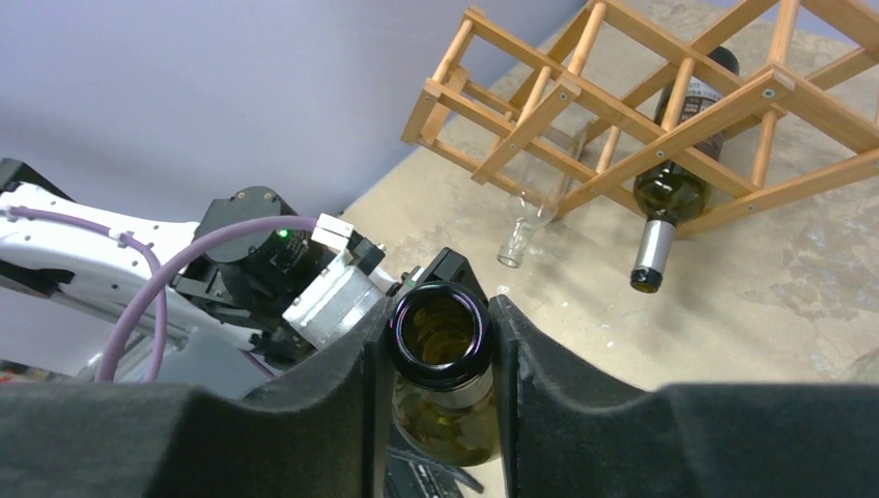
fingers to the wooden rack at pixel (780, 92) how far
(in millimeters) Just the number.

303

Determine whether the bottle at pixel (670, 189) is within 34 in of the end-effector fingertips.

Yes

